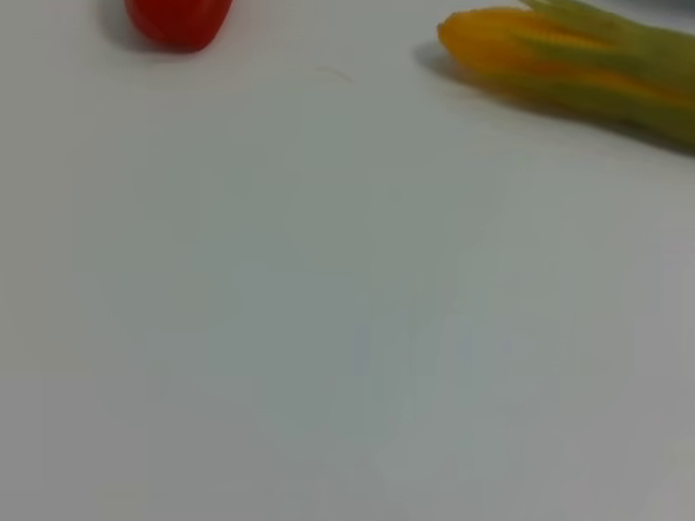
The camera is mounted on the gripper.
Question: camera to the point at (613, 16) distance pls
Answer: 49.2 centimeters

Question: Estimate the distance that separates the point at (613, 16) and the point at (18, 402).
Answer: 33.6 centimeters

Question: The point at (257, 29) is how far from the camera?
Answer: 57.3 centimeters

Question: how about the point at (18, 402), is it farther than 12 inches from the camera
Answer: yep

